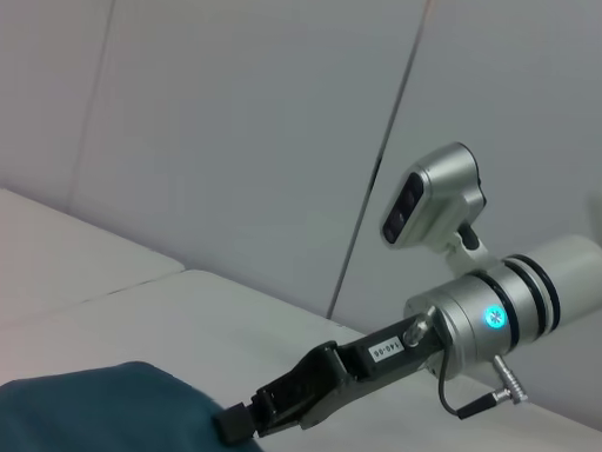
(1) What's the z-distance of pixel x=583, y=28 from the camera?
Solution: 0.768m
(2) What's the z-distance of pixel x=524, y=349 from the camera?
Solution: 0.820m
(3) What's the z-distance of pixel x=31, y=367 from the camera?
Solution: 0.532m
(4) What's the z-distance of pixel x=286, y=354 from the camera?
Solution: 0.720m
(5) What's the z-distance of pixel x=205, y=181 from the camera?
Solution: 0.916m
